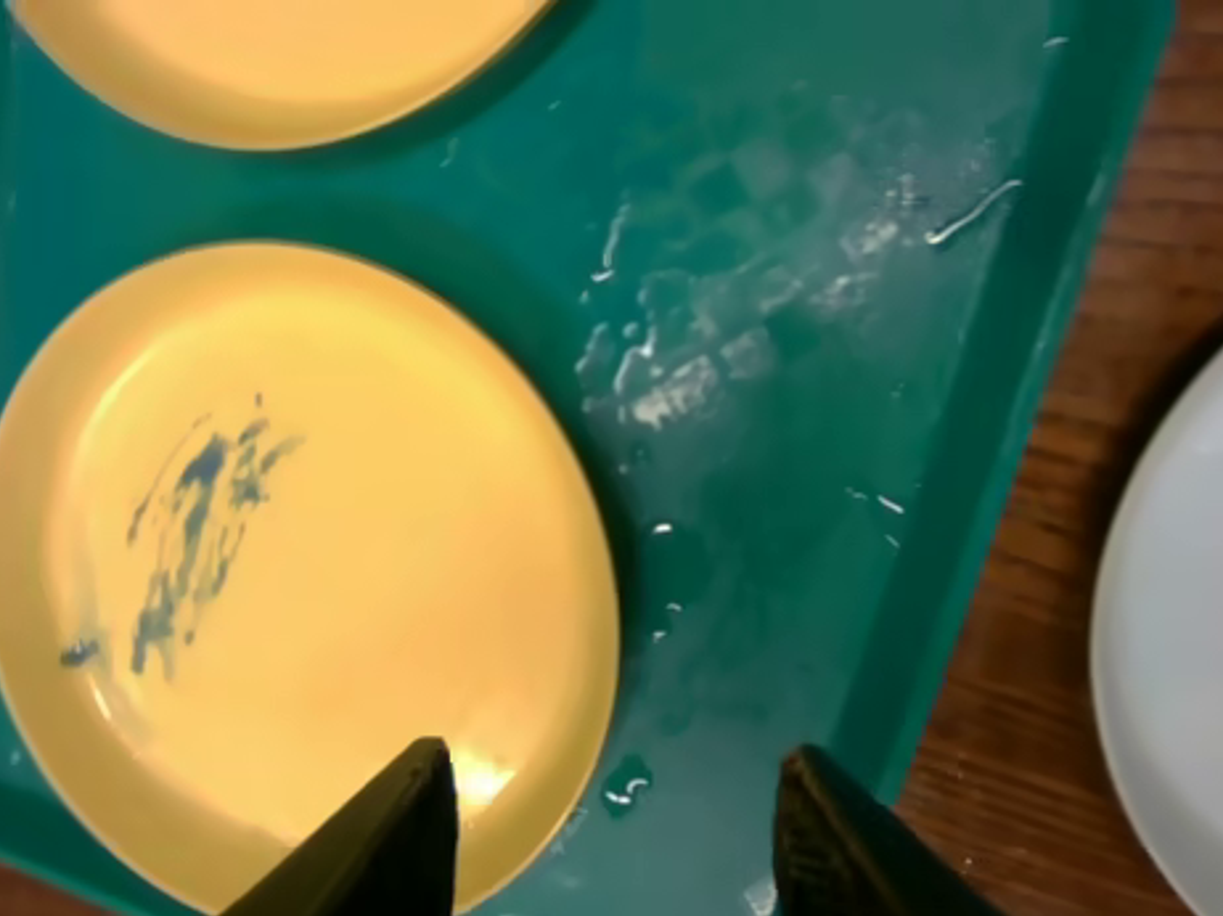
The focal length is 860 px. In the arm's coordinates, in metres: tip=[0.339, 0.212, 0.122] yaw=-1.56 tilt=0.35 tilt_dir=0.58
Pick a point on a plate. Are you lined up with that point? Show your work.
Plate: at (297, 573)
Spot straight below the gripper: (711, 546)
Gap right in the image: about -0.115 m
Gap up in the image: about -0.013 m
Image right, in the arm's axes = (cos(yaw), sin(yaw)) = (cos(-1.56), sin(-1.56)) = (0.011, -1.000)
Image up, in the arm's axes = (-sin(yaw), cos(yaw)) = (1.000, 0.011)
Move = gap right * image right + gap up * image up = -0.115 * (0.011, -1.000) + (-0.013) * (1.000, 0.011) = (-0.014, 0.115) m
Target = tip + move = (0.339, 0.212) + (-0.014, 0.115) = (0.325, 0.327) m
Distance to move = sqrt((-0.014)^2 + 0.115^2) = 0.116 m
Lined up (within 0.02 m)? 0.116 >= 0.02, so no
